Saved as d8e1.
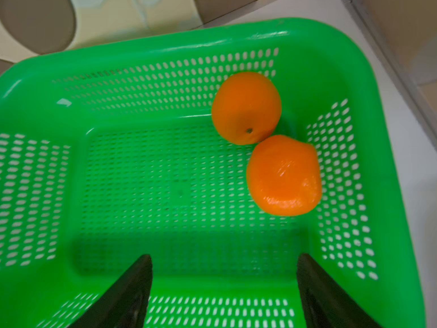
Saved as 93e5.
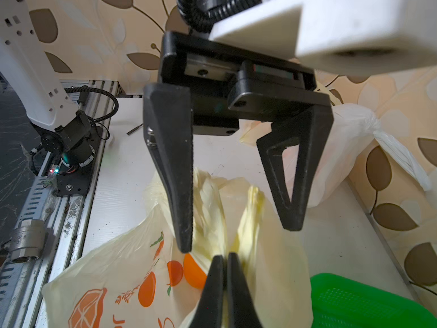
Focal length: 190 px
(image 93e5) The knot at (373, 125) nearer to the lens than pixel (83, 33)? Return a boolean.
True
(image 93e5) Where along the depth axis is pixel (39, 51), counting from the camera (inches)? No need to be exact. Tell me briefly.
Depth: 12 inches.
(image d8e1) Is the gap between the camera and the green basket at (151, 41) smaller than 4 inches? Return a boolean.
False
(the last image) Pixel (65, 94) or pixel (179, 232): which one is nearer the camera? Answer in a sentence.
Pixel (179, 232) is nearer the lens.
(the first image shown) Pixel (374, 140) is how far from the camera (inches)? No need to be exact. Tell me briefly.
Roughly 5 inches.
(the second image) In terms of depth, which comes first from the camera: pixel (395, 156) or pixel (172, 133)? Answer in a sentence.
Pixel (172, 133) is closer.
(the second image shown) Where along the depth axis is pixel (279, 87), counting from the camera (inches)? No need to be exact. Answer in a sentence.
It's about 4 inches away.
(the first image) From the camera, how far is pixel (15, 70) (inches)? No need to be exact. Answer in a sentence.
The camera is 8 inches from pixel (15, 70).
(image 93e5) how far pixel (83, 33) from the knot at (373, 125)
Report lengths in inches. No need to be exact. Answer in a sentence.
It comes to 32 inches.
